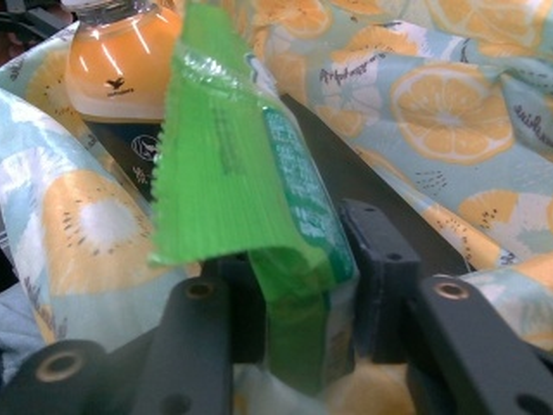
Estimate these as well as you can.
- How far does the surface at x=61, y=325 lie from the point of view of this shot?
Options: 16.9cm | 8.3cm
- 8.3cm
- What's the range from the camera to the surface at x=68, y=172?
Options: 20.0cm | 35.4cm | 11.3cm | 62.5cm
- 11.3cm
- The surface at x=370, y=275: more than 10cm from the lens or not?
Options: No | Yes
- No
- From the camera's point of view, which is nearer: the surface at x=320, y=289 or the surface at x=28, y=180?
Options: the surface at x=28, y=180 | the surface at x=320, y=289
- the surface at x=320, y=289
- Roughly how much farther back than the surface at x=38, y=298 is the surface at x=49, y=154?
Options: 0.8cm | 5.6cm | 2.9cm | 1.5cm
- 2.9cm
